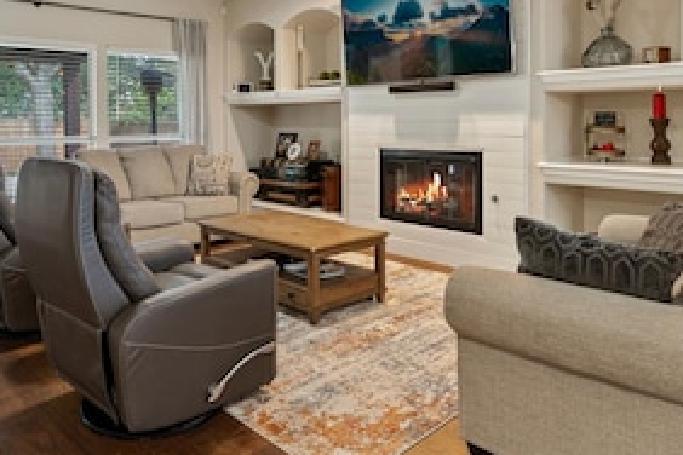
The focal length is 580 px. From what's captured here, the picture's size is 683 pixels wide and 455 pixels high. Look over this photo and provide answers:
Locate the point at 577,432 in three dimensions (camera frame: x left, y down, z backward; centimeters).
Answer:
(-68, 57, -193)

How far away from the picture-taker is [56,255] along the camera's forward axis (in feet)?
6.77

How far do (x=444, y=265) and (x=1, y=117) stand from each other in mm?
4255

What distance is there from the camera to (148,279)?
218 cm

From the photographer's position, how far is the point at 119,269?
6.89 ft

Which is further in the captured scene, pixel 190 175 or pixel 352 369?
pixel 190 175

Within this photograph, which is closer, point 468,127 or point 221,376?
point 221,376

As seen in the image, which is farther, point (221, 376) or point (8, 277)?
point (8, 277)

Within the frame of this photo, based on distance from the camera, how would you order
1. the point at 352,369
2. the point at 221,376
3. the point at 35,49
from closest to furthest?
the point at 221,376, the point at 352,369, the point at 35,49

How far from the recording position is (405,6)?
4.69 m

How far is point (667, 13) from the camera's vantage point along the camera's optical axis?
416cm

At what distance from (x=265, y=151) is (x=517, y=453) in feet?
18.5

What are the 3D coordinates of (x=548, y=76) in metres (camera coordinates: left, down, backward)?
(-1.45, -1.11, -4.12)

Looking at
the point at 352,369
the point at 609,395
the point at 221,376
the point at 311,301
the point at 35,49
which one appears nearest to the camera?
the point at 609,395

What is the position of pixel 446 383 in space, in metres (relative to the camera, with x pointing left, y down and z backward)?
(-0.46, 0.66, -2.87)

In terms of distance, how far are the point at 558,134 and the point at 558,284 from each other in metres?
2.79

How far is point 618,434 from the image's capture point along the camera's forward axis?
72.7 inches

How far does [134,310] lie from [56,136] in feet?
13.9

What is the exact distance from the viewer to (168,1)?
19.8 ft

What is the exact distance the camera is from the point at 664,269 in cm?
185

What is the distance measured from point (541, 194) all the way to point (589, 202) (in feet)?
1.77

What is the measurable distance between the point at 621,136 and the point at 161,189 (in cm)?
399

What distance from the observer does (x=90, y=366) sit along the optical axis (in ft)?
7.30
